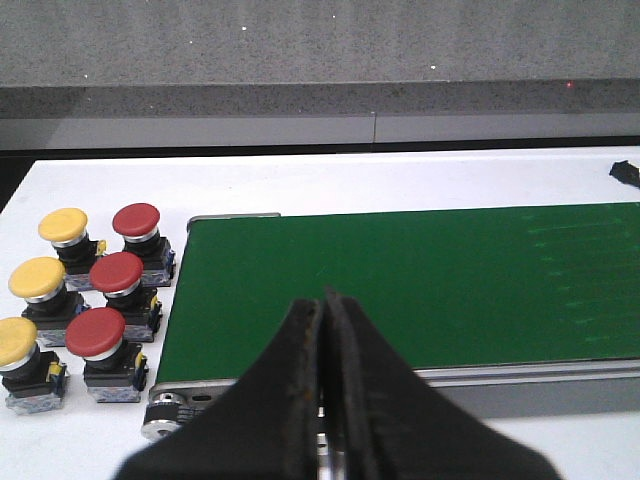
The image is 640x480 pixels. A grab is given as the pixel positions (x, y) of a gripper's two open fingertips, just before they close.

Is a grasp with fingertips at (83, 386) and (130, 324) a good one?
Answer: Yes

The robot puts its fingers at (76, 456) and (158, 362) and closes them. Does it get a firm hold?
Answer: No

